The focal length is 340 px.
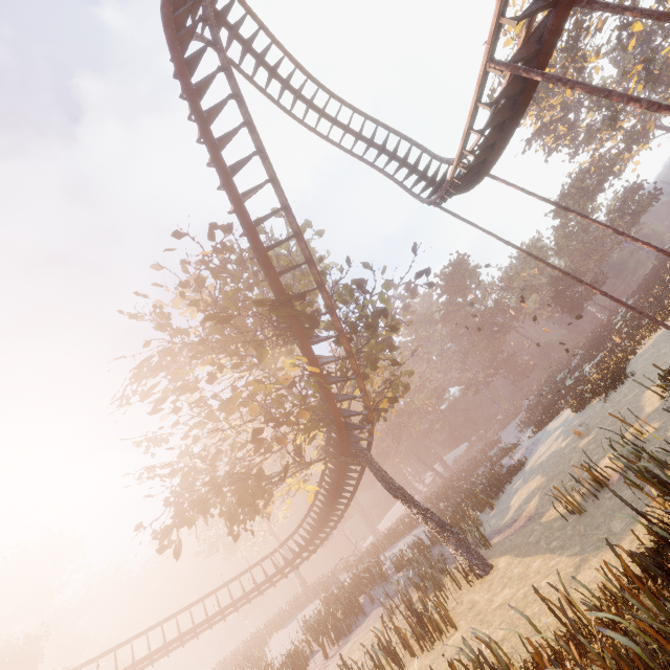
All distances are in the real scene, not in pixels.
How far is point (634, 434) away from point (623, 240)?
60771 millimetres

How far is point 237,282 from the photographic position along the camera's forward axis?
17.4m

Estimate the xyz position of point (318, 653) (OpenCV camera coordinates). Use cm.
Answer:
(-82, 1612, 1694)

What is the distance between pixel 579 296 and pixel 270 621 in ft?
176

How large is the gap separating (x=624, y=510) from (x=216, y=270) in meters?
17.5

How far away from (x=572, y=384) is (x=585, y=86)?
30791 mm

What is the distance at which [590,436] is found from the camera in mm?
16016

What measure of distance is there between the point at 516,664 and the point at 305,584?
1614 inches

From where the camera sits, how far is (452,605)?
39.1 ft

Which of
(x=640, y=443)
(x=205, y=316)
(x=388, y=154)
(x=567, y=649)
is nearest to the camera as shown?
(x=567, y=649)

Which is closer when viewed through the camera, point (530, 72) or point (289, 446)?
point (530, 72)

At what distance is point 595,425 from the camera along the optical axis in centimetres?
1664

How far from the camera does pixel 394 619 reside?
14359mm

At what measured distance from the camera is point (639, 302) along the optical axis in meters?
33.1

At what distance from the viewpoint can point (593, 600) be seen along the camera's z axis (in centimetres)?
723

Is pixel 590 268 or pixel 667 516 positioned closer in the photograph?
pixel 667 516

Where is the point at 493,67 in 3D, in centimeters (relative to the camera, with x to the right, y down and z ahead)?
(358, -604, 757)

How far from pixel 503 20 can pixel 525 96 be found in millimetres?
2454

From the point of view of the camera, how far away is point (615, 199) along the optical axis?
189ft

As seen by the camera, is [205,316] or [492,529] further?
[492,529]

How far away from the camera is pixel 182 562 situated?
248 ft

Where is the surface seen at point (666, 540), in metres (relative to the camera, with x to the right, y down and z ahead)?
(6.22, 3.86, 6.29)

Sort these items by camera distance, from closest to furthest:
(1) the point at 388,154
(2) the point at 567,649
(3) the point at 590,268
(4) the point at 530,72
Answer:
(2) the point at 567,649, (4) the point at 530,72, (1) the point at 388,154, (3) the point at 590,268
